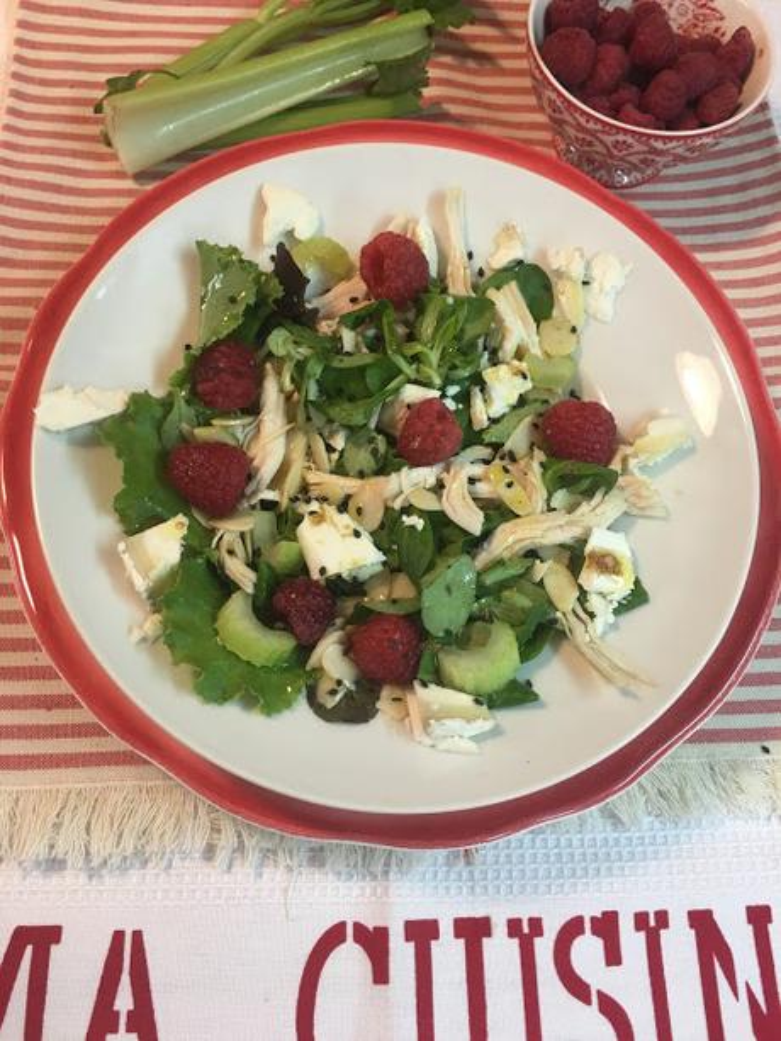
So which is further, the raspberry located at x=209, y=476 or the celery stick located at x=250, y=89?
the celery stick
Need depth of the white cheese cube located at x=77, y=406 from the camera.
about 18.8 inches
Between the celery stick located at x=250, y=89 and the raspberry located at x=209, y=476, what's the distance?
about 6.8 inches
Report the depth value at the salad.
about 19.5 inches
